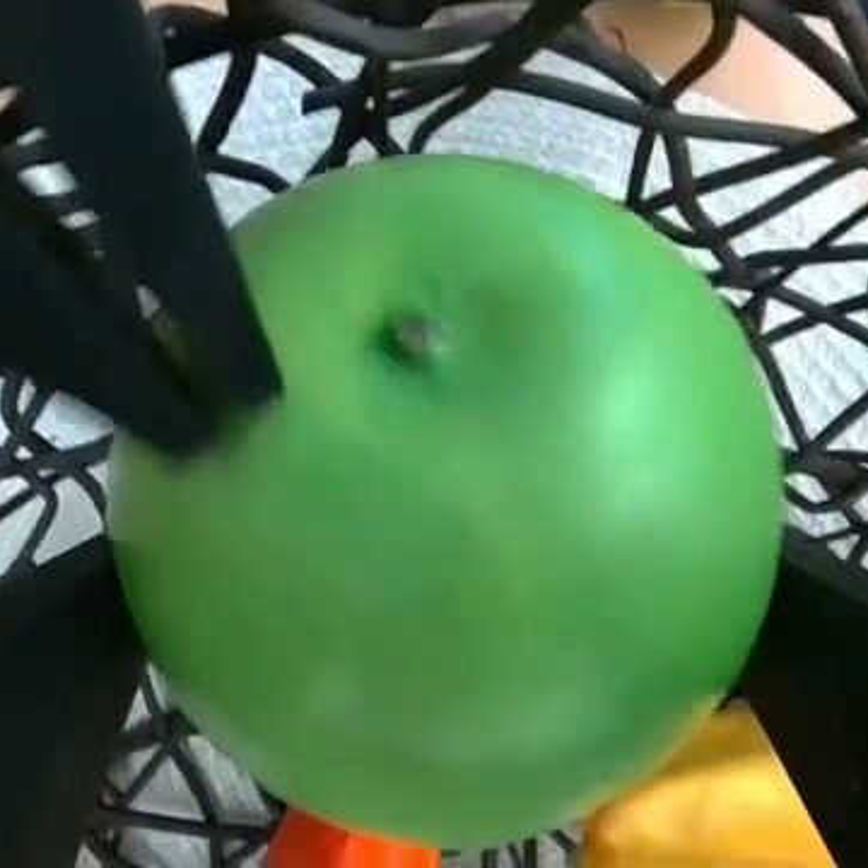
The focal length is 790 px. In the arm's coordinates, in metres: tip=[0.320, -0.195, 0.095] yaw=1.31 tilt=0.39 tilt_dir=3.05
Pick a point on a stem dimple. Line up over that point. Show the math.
Stem dimple: pixel (408, 338)
Going straight down, the gripper lands at: (457, 570)
Gap right in the picture ≈ -0.005 m
Gap up in the picture ≈ 0.027 m
Picture right, in the arm's axes = (cos(yaw), sin(yaw)) = (cos(1.31), sin(1.31)) = (0.258, 0.966)
Picture up, in the arm's axes = (-sin(yaw), cos(yaw)) = (-0.966, 0.258)
Move = gap right · picture right + gap up · picture up = -0.005 · (0.258, 0.966) + 0.027 · (-0.966, 0.258) = (-0.027, 0.002) m
New position = tip + move = (0.320, -0.195) + (-0.027, 0.002) = (0.293, -0.193) m
Distance to move = √((-0.027)² + 0.002²) = 0.027 m
Lined up already (within 0.02 m)? 0.027 ≥ 0.02, so no
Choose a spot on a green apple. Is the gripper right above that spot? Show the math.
Green apple: pixel (442, 483)
Going straight down, the gripper lands at: (457, 570)
Gap right in the picture ≈ -0.002 m
Gap up in the picture ≈ 0.013 m
Picture right, in the arm's axes = (cos(yaw), sin(yaw)) = (cos(1.31), sin(1.31)) = (0.258, 0.966)
Picture up, in the arm's axes = (-sin(yaw), cos(yaw)) = (-0.966, 0.258)
Move = gap right · picture right + gap up · picture up = -0.002 · (0.258, 0.966) + 0.013 · (-0.966, 0.258) = (-0.013, 0.001) m
New position = tip + move = (0.320, -0.195) + (-0.013, 0.001) = (0.307, -0.194) m
Distance to move = √((-0.013)² + 0.001²) = 0.013 m
Lined up (within 0.02 m)? 0.013 < 0.02, so yes
